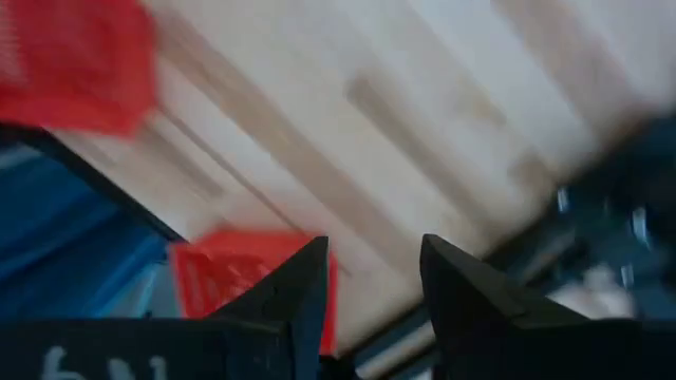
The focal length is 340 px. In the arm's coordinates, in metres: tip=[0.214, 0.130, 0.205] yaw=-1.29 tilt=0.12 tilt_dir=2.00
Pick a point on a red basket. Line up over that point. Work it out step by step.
Red basket: at (76, 42)
Where the gripper would land: (385, 123)
Offset right in the picture ~ -0.274 m
Offset up in the picture ~ 0.070 m
Picture right, in the arm's axes = (cos(yaw), sin(yaw)) = (cos(-1.29), sin(-1.29)) = (0.277, -0.961)
Picture up, in the arm's axes = (-sin(yaw), cos(yaw)) = (0.961, 0.277)
Move = offset right * picture right + offset up * picture up = -0.274 * (0.277, -0.961) + 0.070 * (0.961, 0.277) = (-0.009, 0.283) m
Goal = tip + move = (0.214, 0.130) + (-0.009, 0.283) = (0.205, 0.413) m
Length of the move = sqrt((-0.009)**2 + 0.283**2) = 0.283 m
Lined up to begin with (within 0.02 m)? 0.283 >= 0.02, so no
